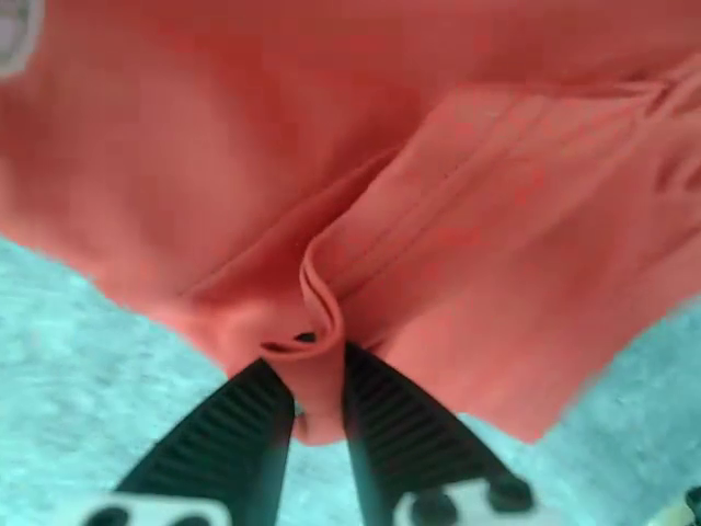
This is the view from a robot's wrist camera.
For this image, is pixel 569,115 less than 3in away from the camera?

no

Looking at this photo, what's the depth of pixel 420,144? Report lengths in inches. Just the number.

5.0

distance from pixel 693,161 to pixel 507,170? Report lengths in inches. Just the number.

2.1

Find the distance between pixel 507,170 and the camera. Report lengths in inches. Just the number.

5.1

